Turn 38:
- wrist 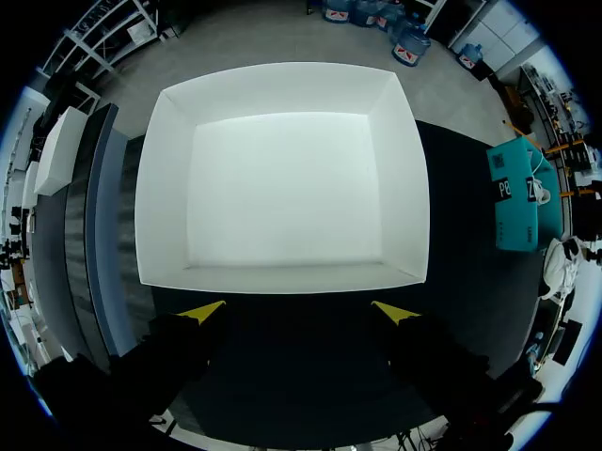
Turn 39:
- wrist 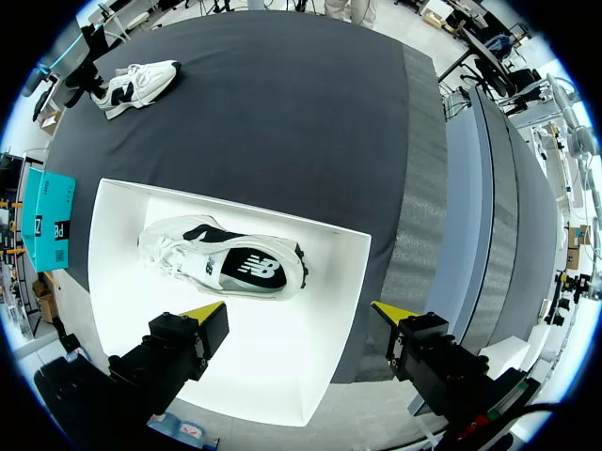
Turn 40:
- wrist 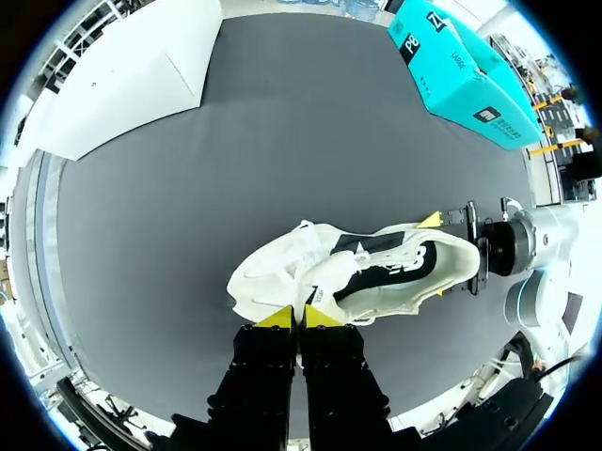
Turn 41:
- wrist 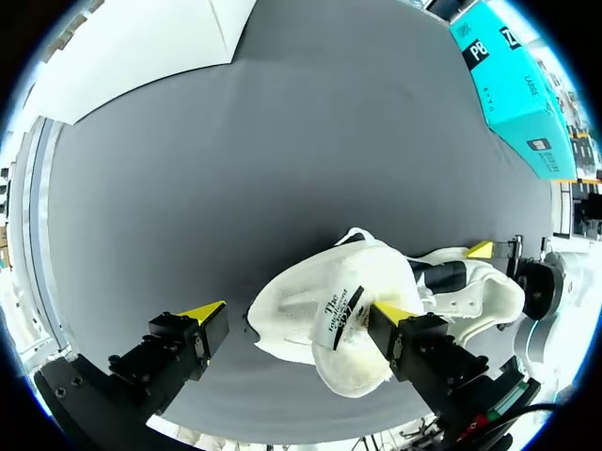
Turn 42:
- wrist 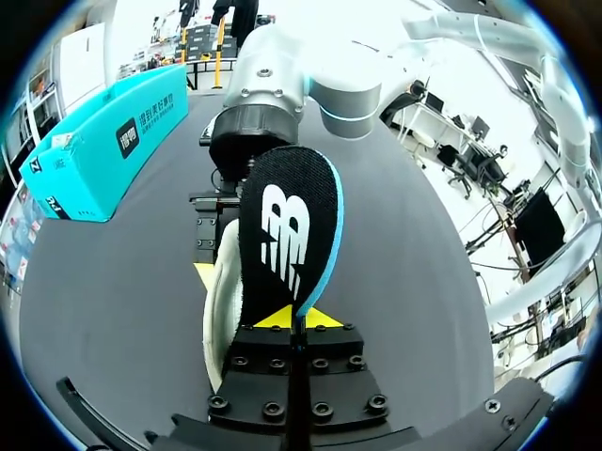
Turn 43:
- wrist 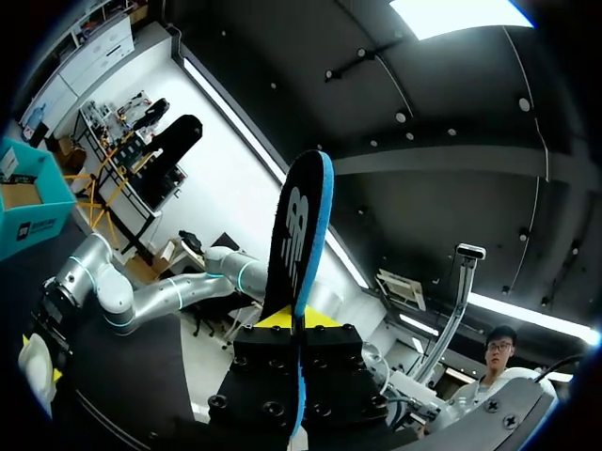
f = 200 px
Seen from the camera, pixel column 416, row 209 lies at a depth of 102.2 inches.
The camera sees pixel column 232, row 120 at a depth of 102.3 inches.
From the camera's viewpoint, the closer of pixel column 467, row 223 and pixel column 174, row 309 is pixel column 174, row 309.
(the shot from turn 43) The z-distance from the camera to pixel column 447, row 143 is 51.8 inches.
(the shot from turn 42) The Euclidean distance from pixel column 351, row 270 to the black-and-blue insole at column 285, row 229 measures 6.9 inches.
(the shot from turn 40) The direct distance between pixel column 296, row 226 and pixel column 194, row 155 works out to 6.9 inches.
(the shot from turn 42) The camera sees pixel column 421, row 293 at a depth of 9.6 inches.
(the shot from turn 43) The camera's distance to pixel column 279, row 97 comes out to 107.9 inches.
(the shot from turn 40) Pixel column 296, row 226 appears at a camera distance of 9.8 inches.
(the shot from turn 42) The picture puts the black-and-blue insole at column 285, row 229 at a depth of 3.8 inches.
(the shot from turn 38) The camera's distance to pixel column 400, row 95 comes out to 8.3 inches.
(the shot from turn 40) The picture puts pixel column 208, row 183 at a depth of 9.4 inches.
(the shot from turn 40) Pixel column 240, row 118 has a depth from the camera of 9.5 inches.
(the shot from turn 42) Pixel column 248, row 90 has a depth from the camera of 6.3 inches.
